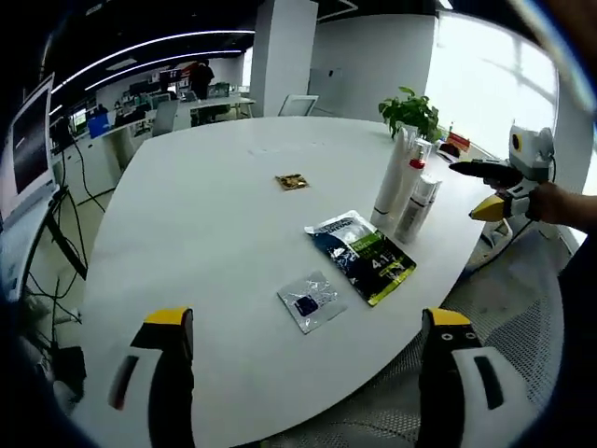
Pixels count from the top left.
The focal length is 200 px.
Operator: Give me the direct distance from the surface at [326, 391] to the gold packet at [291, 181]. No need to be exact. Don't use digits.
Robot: four hundred three millimetres
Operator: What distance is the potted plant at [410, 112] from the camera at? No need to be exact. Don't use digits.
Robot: eight hundred six millimetres
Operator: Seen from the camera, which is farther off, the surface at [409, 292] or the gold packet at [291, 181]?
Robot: the gold packet at [291, 181]
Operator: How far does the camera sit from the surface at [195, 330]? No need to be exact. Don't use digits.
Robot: one hundred seventy-five millimetres
